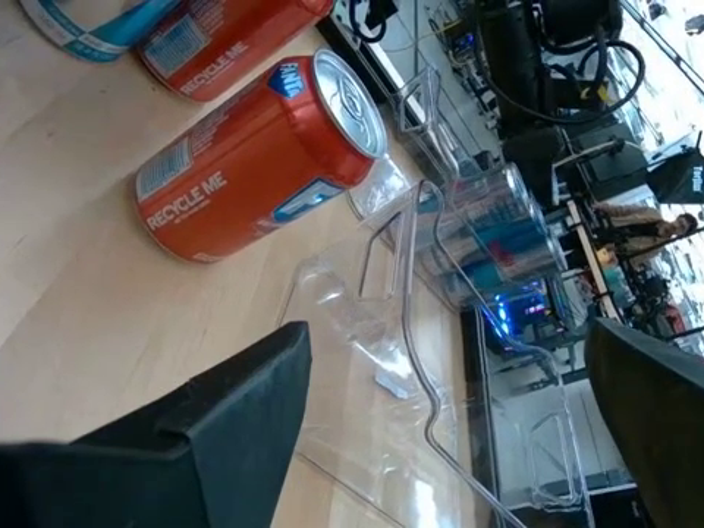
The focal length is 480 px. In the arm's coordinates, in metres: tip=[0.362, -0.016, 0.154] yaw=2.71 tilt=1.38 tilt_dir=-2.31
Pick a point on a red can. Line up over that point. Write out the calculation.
Red can: pixel (264, 147)
Where the gripper would land: (49, 500)
Offset right in the image ~ -0.028 m (measured in the arm's xy plane; from this camera angle, the point appears right of the landing spot)
Offset up in the image ~ 0.115 m
Image right, in the arm's axes = (cos(yaw), sin(yaw)) = (cos(2.71), sin(2.71)) = (-0.908, 0.418)
Image up, in the arm's axes = (-sin(yaw), cos(yaw)) = (-0.418, -0.908)
Move = offset right * image right + offset up * image up = -0.028 * (-0.908, 0.418) + 0.115 * (-0.418, -0.908) = (-0.023, -0.116) m
New position = tip + move = (0.362, -0.016) + (-0.023, -0.116) = (0.339, -0.132) m
Distance to move = sqrt((-0.023)**2 + (-0.116)**2) = 0.118 m
Lined up already (within 0.02 m)? 0.118 >= 0.02, so no
